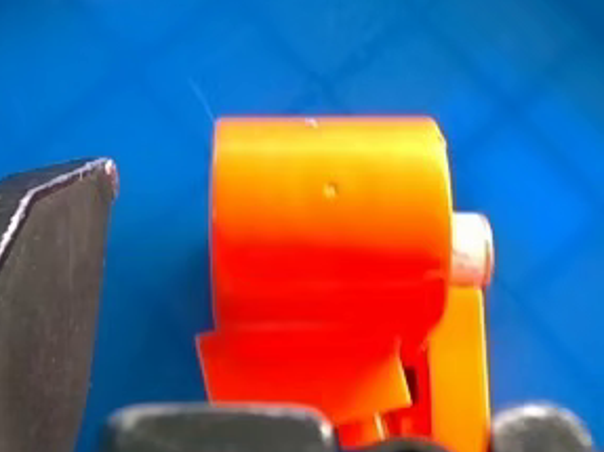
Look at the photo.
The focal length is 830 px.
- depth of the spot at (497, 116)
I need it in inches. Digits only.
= 6.1
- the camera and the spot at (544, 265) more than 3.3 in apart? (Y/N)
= Y
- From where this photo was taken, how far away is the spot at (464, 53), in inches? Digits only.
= 6.2
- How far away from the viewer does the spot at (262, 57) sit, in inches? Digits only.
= 6.1
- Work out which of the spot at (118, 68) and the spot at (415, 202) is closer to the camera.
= spot at (415, 202)
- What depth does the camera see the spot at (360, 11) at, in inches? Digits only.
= 6.3
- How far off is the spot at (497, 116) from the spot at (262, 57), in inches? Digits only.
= 1.8
